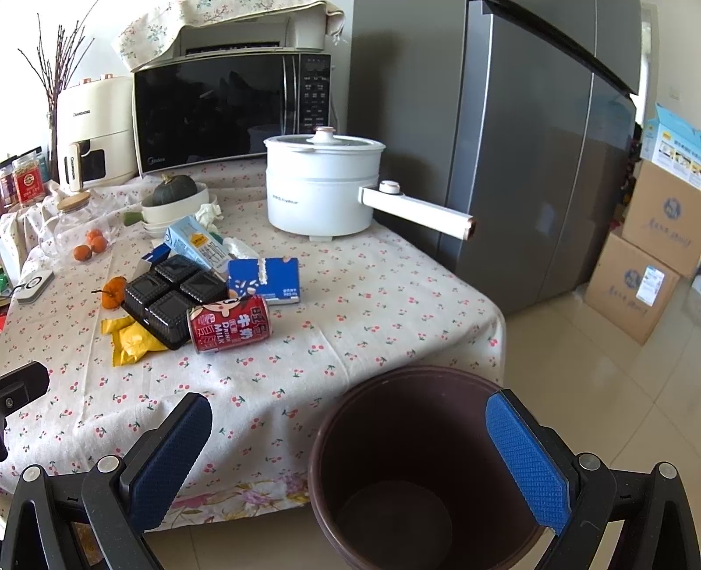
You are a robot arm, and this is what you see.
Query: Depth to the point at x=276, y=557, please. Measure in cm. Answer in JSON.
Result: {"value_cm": 37}
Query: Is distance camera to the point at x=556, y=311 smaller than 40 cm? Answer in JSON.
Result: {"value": false}
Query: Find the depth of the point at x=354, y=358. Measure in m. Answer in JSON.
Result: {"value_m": 0.33}
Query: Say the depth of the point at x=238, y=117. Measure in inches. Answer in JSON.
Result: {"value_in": 24}
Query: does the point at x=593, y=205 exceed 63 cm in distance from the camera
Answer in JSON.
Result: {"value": true}
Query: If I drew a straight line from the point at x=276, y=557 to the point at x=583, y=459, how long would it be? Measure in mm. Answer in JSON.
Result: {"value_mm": 522}
